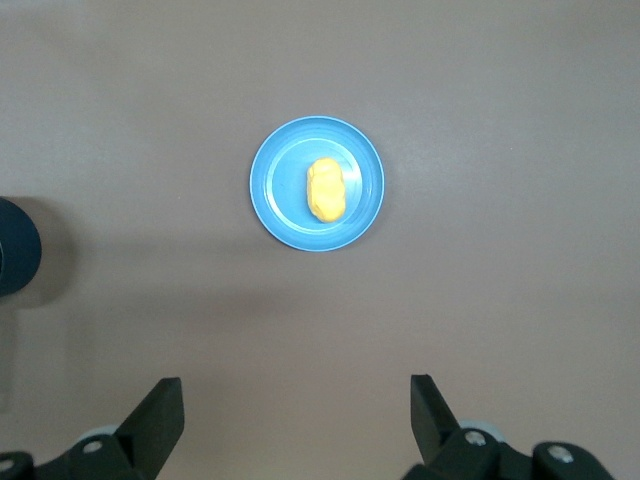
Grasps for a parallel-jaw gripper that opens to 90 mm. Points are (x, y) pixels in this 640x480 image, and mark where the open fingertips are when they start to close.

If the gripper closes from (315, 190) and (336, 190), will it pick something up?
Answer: No

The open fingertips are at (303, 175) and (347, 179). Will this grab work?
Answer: Yes

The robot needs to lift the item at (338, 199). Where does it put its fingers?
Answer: [[300, 190], [351, 190]]

